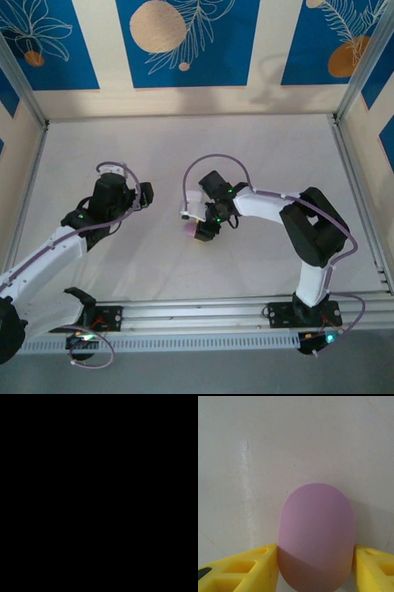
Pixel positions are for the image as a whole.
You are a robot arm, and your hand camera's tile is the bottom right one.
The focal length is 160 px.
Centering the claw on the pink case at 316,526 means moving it 0 cm to the right and 2 cm up.
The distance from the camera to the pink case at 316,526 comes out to 8 cm.
